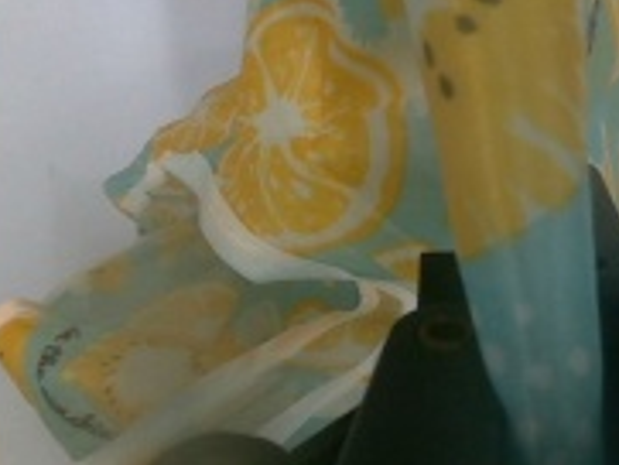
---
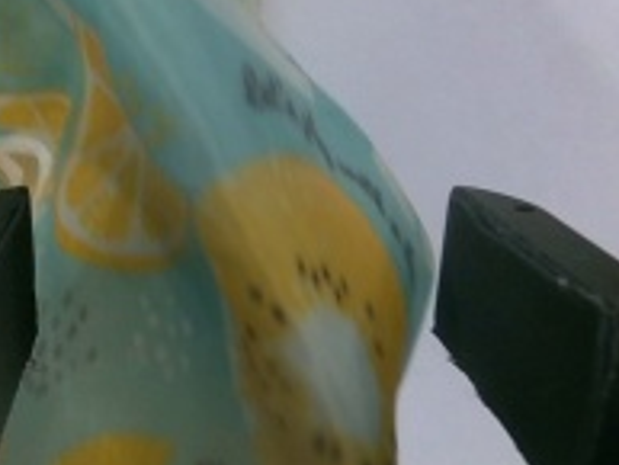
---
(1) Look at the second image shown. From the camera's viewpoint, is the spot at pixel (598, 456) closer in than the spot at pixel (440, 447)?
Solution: Yep
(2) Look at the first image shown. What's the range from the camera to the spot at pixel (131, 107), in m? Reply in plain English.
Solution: Around 0.334 metres.
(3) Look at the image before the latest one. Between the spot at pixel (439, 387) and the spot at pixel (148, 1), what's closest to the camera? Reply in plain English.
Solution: Closer: the spot at pixel (439, 387)
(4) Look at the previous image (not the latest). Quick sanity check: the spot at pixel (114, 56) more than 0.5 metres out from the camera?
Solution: Nope
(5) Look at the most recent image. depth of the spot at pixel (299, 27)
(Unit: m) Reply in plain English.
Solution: 0.335 metres or so.
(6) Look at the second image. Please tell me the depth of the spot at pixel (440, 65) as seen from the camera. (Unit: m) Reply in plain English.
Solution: The depth is 0.346 metres.
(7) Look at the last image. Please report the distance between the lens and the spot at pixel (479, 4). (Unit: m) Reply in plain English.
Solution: That's 0.348 metres.
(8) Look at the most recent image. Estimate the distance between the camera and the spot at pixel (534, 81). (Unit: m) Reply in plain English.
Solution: The spot at pixel (534, 81) sits about 0.354 metres away.
